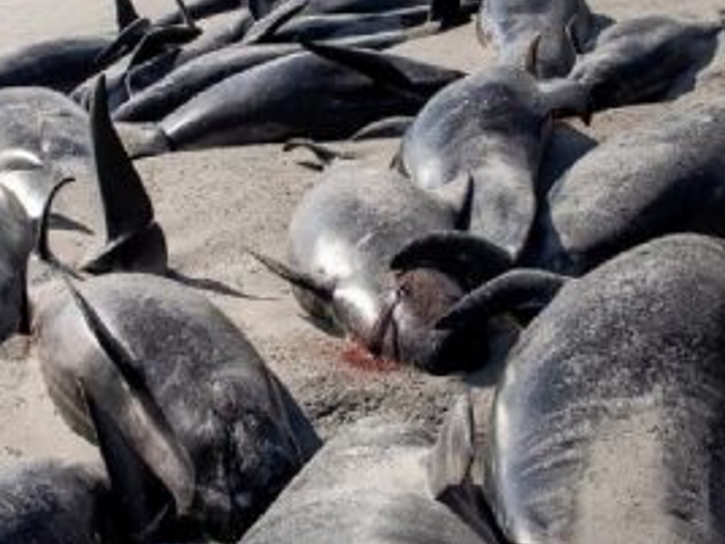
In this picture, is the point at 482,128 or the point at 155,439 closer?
the point at 155,439

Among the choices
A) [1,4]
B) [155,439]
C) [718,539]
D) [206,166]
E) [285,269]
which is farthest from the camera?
[1,4]

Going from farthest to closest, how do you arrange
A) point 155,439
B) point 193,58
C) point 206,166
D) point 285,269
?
point 193,58
point 206,166
point 285,269
point 155,439

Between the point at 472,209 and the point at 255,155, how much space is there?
2381 millimetres

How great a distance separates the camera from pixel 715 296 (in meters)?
4.08

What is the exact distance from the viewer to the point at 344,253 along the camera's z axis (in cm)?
501

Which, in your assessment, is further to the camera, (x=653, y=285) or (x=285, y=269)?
(x=285, y=269)

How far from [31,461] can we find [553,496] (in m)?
1.60

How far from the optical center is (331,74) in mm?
7761

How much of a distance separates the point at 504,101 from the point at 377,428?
284cm

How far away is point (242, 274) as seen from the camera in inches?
220

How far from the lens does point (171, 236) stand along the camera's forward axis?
20.2ft

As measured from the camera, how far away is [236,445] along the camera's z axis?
3.83 meters

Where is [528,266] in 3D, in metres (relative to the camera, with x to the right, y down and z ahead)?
(0.63, -0.02, 4.88)

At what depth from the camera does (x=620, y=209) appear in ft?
16.5

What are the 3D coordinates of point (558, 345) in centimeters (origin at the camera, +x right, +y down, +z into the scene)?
(58, 22, 384)

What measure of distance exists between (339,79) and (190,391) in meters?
4.04

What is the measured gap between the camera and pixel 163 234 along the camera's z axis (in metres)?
5.86

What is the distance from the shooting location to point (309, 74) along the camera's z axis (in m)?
7.72

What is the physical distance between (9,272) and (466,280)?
219cm

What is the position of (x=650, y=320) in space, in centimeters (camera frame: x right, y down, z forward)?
(86, 15, 386)

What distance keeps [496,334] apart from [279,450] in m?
1.09
